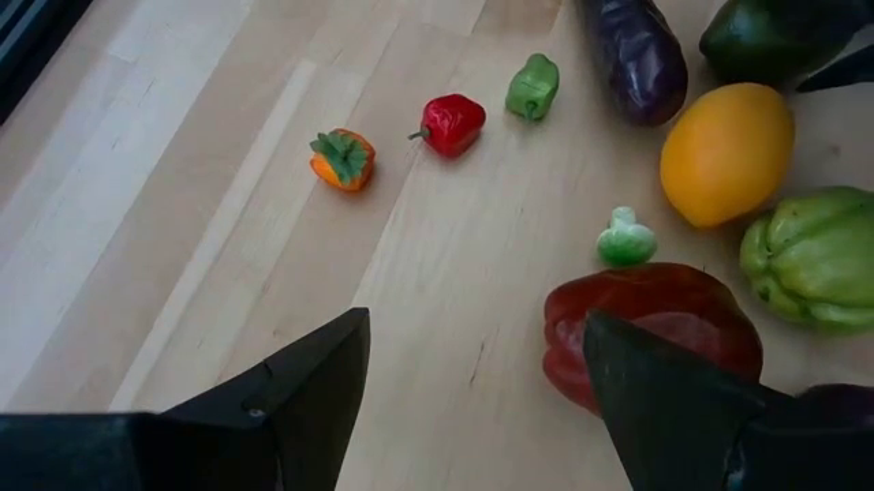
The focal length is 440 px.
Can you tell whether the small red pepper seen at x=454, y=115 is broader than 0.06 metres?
nope
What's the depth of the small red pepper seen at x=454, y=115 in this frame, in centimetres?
24.2 centimetres
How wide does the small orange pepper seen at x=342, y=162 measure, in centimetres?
3.4 centimetres
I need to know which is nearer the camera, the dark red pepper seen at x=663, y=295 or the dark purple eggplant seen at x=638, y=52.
the dark red pepper
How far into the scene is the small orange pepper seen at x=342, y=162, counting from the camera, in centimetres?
23.4 centimetres
